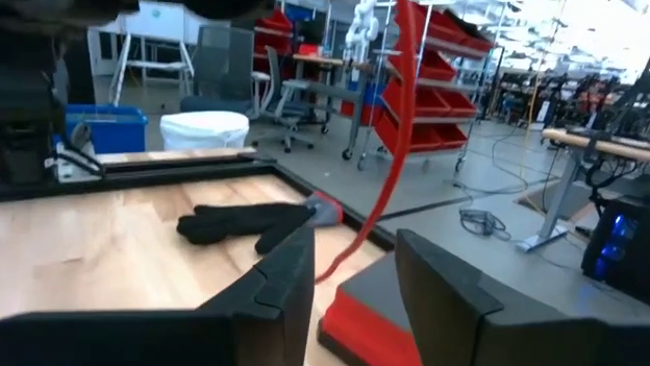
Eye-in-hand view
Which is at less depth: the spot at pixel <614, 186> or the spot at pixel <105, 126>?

spot at pixel <105, 126>

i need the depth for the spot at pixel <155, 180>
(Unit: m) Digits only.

0.53

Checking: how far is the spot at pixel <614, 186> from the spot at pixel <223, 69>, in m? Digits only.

2.86

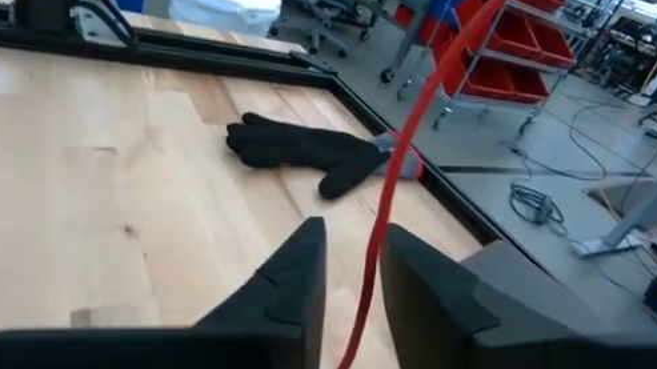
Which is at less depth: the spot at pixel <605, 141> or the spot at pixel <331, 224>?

spot at pixel <331, 224>

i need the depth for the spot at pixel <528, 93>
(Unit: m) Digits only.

3.35

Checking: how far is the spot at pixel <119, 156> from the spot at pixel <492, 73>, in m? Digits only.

3.16

